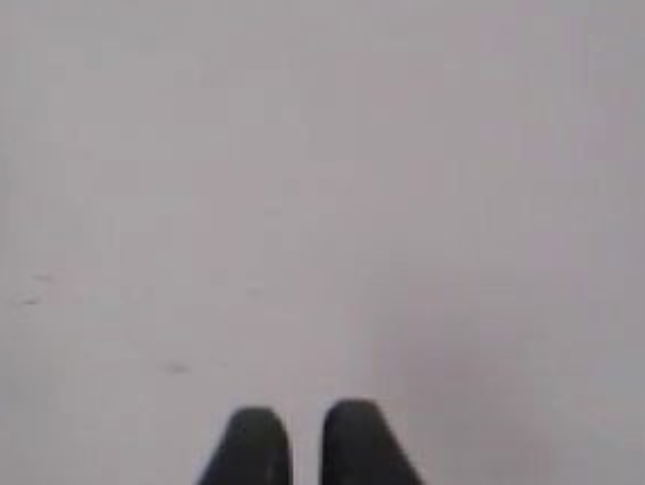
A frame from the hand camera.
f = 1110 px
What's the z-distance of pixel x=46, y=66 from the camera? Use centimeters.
64.1 cm
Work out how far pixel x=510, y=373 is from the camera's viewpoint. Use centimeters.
65.8 cm
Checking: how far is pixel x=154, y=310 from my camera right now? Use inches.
26.2 in
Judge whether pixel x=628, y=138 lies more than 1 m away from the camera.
no
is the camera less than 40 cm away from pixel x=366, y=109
no
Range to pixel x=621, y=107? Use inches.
23.7 in
